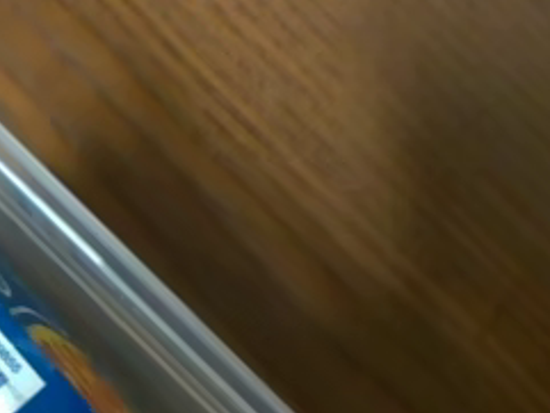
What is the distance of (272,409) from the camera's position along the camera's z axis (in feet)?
0.71

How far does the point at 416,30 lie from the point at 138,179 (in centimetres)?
10.5

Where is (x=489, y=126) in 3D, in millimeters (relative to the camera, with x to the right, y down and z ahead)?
(69, -25, 256)

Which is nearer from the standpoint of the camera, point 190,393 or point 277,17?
point 190,393

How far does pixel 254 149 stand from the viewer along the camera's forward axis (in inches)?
9.09

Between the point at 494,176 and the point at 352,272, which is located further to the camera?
the point at 494,176

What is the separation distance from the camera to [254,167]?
23.0 cm

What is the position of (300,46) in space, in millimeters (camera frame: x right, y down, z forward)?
(7, -50, 241)

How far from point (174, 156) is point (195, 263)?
0.108 feet

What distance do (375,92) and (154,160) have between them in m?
0.08

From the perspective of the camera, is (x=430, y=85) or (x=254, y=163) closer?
(x=254, y=163)

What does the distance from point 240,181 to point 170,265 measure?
3.4 cm

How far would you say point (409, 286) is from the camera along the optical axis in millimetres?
238

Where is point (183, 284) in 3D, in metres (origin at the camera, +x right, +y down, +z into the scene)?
(-0.027, 0.023, 0.217)

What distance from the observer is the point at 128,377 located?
207mm

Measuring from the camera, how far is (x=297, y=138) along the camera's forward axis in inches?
9.28

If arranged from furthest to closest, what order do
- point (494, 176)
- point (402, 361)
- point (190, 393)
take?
point (494, 176)
point (402, 361)
point (190, 393)

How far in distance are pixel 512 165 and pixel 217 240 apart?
10.3 cm

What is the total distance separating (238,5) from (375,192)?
0.07 meters

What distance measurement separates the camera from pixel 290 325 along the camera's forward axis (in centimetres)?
22.4

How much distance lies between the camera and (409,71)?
0.25 m

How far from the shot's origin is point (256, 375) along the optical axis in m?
0.22

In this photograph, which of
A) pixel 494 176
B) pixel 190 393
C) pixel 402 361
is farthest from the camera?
pixel 494 176
